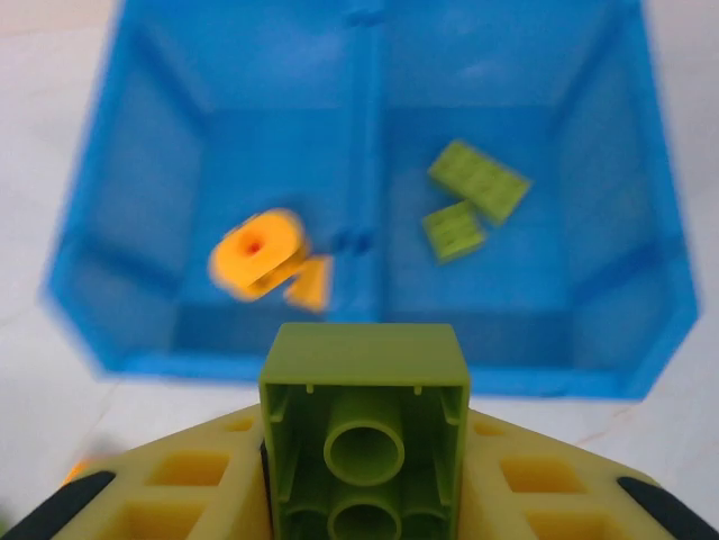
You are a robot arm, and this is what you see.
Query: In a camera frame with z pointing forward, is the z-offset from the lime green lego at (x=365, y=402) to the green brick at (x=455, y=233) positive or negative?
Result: Positive
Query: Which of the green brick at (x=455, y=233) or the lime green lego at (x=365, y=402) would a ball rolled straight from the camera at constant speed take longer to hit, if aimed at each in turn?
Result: The green brick
